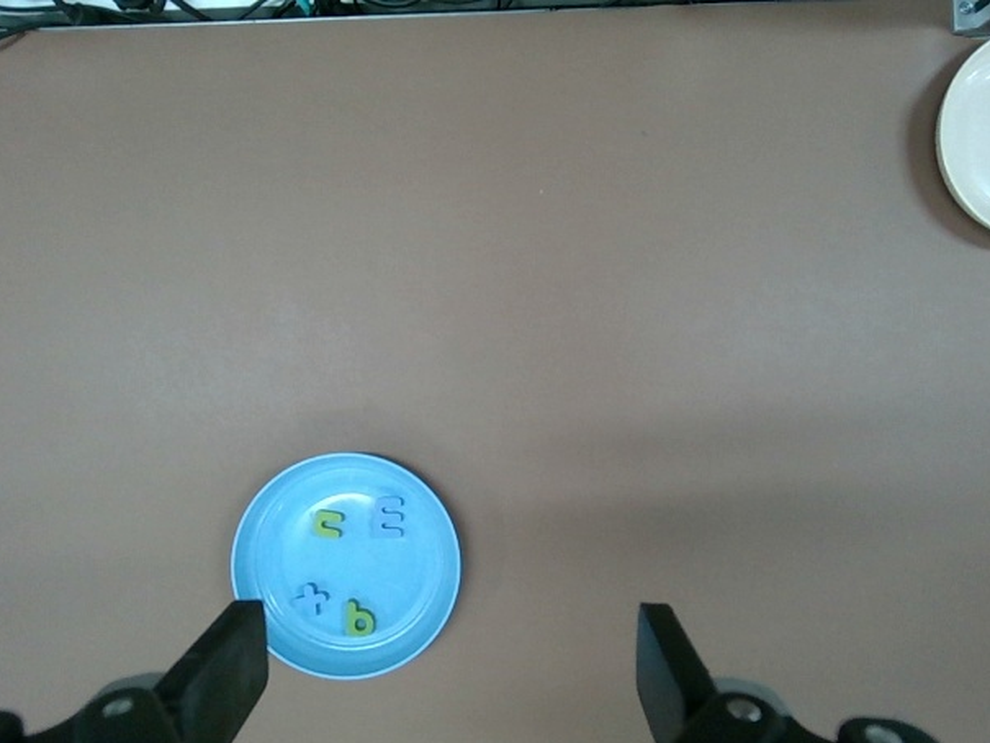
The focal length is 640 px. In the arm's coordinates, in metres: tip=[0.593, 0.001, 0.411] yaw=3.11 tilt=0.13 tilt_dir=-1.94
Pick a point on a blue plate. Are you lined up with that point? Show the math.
Blue plate: pixel (346, 547)
Going straight down, the gripper lands at: (462, 482)
Offset right in the picture ≈ -0.106 m
Offset up in the picture ≈ -0.055 m
Picture right, in the arm's axes = (cos(yaw), sin(yaw)) = (cos(3.11), sin(3.11)) = (-1.000, 0.032)
Picture up, in the arm's axes = (-sin(yaw), cos(yaw)) = (-0.032, -1.000)
Move = offset right × picture right + offset up × picture up = -0.106 × (-1.000, 0.032) + (-0.055) × (-0.032, -1.000) = (0.108, 0.052) m
Target = tip + move = (0.593, 0.001) + (0.108, 0.052) = (0.701, 0.053) m
Length of the move = √(0.108² + 0.052²) = 0.120 m
Lined up (within 0.02 m)? 0.120 ≥ 0.02, so no
